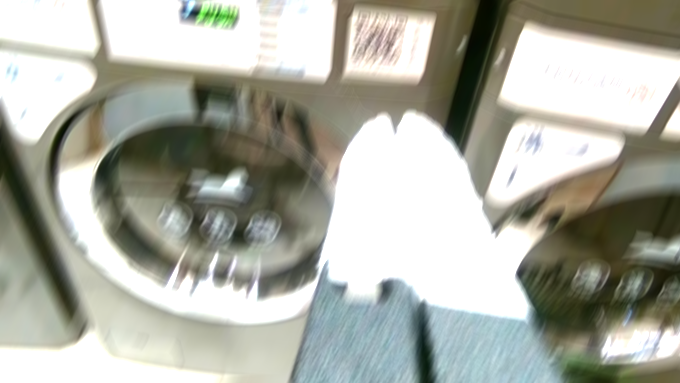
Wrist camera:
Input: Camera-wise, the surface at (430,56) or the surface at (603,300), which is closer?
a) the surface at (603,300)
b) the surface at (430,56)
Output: b)
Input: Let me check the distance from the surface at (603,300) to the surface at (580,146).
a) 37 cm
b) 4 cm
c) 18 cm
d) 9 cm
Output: a)
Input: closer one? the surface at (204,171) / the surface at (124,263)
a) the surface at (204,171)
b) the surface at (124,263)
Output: a)
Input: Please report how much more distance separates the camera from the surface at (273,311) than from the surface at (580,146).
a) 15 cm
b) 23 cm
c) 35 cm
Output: c)
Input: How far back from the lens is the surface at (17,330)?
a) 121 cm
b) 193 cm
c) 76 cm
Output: a)
